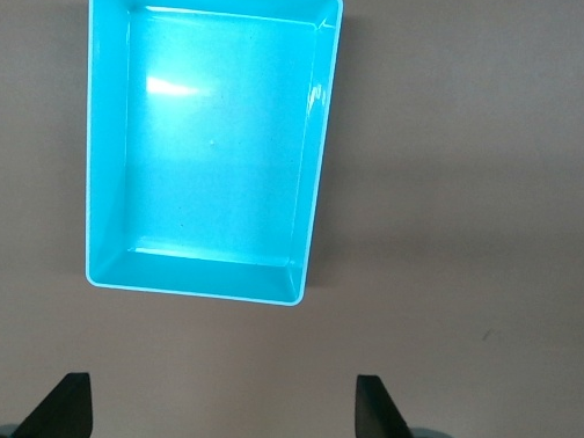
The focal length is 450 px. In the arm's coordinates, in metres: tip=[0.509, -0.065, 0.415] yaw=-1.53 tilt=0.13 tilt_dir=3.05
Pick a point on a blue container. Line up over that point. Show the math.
Blue container: at (210, 72)
Where the gripper would land: (249, 209)
Error right in the image ≈ -0.042 m
Error up in the image ≈ 0.167 m
Image right, in the arm's axes = (cos(yaw), sin(yaw)) = (cos(-1.53), sin(-1.53)) = (0.041, -0.999)
Image up, in the arm's axes = (-sin(yaw), cos(yaw)) = (0.999, 0.041)
Move = error right × image right + error up × image up = -0.042 × (0.041, -0.999) + 0.167 × (0.999, 0.041) = (0.165, 0.049) m
Target = tip + move = (0.509, -0.065) + (0.165, 0.049) = (0.674, -0.016) m
Length of the move = √(0.165² + 0.049²) = 0.172 m
Lined up before moving (within 0.02 m)? 0.172 ≥ 0.02, so no
